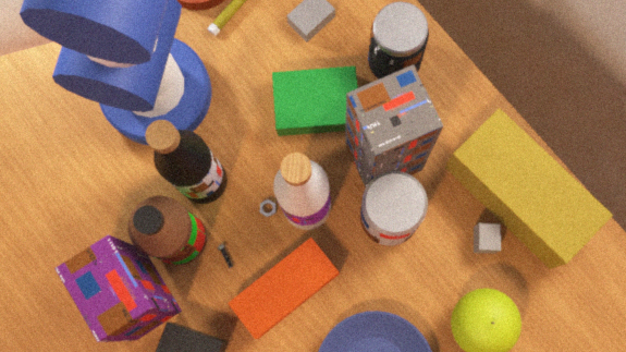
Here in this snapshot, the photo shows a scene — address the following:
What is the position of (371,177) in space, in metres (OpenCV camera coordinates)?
(0.066, 0.001, 0.858)

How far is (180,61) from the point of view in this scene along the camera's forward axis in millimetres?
972

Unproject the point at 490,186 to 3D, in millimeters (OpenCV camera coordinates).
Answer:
(207, 13, 883)

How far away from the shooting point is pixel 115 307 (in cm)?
79.8

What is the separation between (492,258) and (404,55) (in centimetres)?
27.6

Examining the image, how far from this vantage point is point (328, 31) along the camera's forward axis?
1.01 m

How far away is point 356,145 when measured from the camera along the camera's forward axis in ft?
2.85

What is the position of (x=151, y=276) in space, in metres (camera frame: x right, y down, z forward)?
(-0.188, 0.117, 0.899)

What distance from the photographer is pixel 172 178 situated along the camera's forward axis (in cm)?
82.8

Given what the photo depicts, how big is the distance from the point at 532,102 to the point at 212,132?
0.90m

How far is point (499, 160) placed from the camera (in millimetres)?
889

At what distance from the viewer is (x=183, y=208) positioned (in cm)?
85.4

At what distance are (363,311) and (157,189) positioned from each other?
0.30m

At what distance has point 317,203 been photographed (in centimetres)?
81.7

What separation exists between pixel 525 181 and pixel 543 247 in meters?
0.08

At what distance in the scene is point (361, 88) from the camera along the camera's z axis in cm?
76.8
